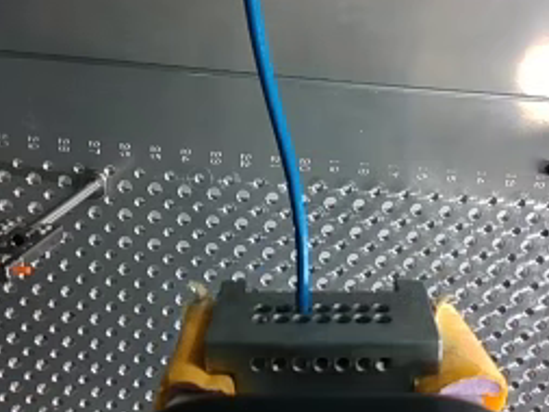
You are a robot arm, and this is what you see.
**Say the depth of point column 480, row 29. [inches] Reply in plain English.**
The camera is 16.2 inches from point column 480, row 29.

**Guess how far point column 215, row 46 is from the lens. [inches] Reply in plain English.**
The camera is 16.6 inches from point column 215, row 46.

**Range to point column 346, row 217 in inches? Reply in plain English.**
17.8 inches from the camera.

